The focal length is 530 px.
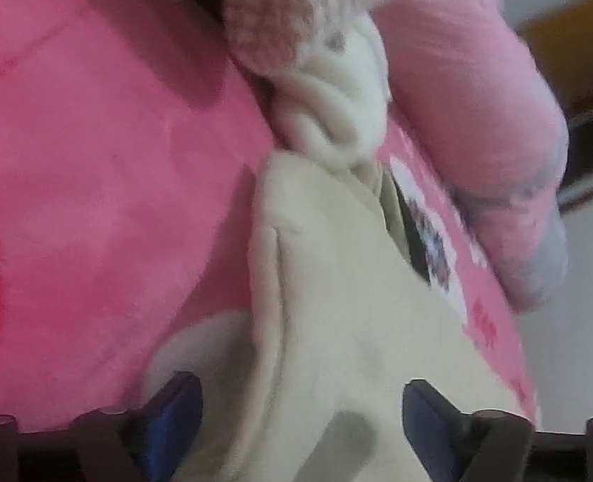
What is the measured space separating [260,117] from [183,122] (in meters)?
0.10

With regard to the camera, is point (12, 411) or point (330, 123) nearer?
point (12, 411)

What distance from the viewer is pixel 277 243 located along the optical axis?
195 millimetres

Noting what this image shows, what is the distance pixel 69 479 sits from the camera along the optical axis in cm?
8.4

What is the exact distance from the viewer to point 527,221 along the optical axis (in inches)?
41.34

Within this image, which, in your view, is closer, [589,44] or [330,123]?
[330,123]

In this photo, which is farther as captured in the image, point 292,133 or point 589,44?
point 589,44

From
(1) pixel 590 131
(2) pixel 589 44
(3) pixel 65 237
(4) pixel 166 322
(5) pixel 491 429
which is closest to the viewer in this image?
(5) pixel 491 429

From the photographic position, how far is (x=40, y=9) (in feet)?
0.56

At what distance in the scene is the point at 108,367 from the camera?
0.435 ft

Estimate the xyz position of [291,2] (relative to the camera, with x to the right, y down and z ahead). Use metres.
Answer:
(-0.003, -0.105, 0.217)

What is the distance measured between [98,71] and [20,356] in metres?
0.12

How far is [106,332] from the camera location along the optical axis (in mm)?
138

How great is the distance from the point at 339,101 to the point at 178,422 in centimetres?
26.9

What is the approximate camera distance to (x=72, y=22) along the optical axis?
187mm

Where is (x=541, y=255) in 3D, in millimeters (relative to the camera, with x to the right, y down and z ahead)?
(560, 30, 1120)

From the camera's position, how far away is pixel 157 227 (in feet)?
0.59

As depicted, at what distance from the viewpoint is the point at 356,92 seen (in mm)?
358

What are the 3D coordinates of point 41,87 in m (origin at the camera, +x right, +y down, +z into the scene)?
(-0.084, -0.051, 0.156)

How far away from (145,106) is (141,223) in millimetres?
62

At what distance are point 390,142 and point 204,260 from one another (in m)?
0.51

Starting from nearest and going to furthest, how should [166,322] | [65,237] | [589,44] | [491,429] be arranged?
[491,429] → [65,237] → [166,322] → [589,44]

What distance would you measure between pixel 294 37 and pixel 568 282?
6.650ft
